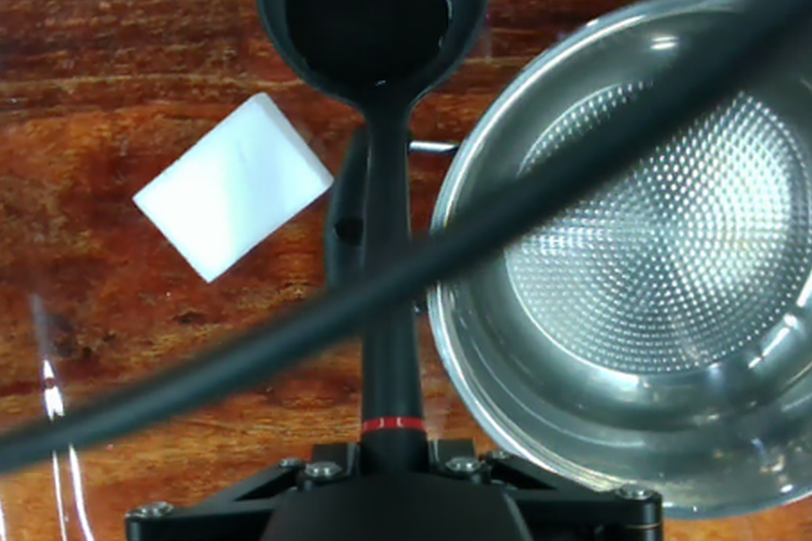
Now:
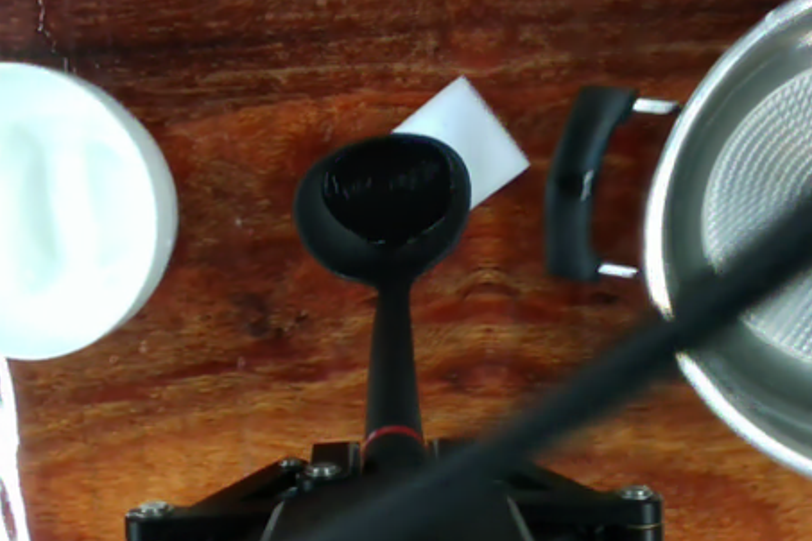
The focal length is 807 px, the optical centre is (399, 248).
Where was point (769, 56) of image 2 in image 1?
[556, 81]
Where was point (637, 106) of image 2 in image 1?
[414, 146]
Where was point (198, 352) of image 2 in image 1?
[3, 372]
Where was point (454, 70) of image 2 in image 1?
[253, 82]
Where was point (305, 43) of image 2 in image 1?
[91, 51]
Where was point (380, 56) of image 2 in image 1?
[173, 66]
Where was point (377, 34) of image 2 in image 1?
[168, 42]
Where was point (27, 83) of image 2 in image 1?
out of view
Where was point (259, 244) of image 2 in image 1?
[59, 263]
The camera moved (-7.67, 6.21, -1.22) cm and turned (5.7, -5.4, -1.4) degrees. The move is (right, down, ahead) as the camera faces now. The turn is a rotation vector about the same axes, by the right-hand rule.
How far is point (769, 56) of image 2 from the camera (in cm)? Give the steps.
Same point in image 1: (556, 81)
Lens distortion: small
Without the rotation = (556, 81) rotated by (-5.7, 5.4, 1.4) degrees = (637, 165)
Shift in x = 637 - 769 = -132 px
Pixels from centre = 637 - 399 = 238 px
Depth = (focal length * move right - pixels from centre * move ahead) / shift = (807 * (-7.67) - 238 * (-1.22)) / (-132) = (-6189.69 - (-290.36)) / (-132) = -5899.33 / (-132) = 44.7 cm
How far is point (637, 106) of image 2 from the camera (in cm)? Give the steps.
Same point in image 1: (414, 146)
Lens distortion: small
Without the rotation = (414, 146) rotated by (-5.7, 5.4, 1.4) degrees = (492, 228)
Shift in x = 492 - 637 = -145 px
Pixels from centre = 492 - 399 = 93 px
Depth = (focal length * move right - pixels from centre * move ahead) / shift = (807 * (-7.67) - 93 * (-1.22)) / (-145) = (-6189.69 - (-113.46)) / (-145) = -6076.23 / (-145) = 41.9 cm
